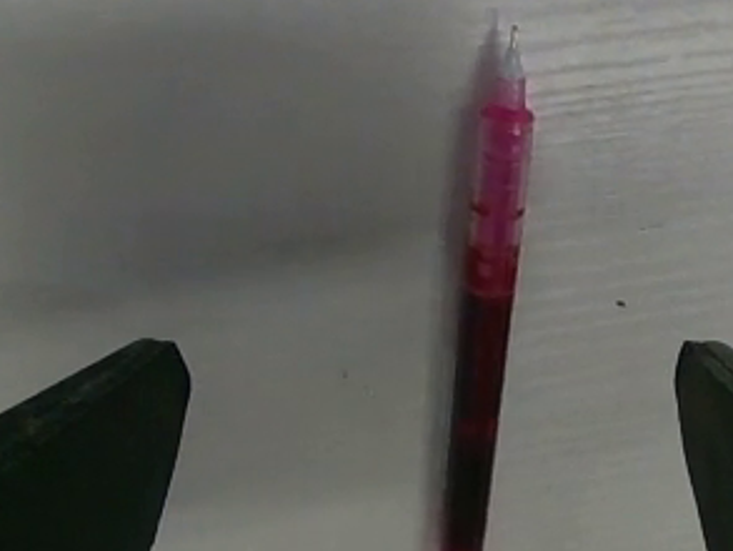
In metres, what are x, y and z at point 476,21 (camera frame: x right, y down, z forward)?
(0.018, -0.041, 0.155)

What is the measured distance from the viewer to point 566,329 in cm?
18.7

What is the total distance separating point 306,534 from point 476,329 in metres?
0.057

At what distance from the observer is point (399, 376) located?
7.31 inches

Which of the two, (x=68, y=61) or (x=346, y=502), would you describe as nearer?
(x=68, y=61)

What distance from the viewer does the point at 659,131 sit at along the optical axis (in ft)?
0.559

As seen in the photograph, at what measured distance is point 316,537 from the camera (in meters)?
0.201

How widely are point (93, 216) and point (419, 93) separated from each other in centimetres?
5.5

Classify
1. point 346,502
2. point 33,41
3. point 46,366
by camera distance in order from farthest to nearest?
point 346,502
point 46,366
point 33,41

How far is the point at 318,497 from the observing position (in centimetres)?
19.6

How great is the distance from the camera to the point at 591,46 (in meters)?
0.160

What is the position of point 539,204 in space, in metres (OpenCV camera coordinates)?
(0.031, -0.013, 0.173)

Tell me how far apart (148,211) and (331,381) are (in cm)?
4.7

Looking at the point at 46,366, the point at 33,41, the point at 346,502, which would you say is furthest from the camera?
the point at 346,502

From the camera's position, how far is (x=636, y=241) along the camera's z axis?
0.593 feet

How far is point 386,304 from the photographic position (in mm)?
177

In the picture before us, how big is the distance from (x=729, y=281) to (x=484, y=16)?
7.7cm

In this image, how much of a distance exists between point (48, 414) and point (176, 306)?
5.6 centimetres

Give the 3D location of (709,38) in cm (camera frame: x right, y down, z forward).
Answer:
(5.9, -4.1, 16.3)

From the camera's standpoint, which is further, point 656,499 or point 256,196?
point 656,499

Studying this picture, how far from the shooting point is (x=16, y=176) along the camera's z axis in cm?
15.5

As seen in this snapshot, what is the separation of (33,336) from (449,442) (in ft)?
0.261
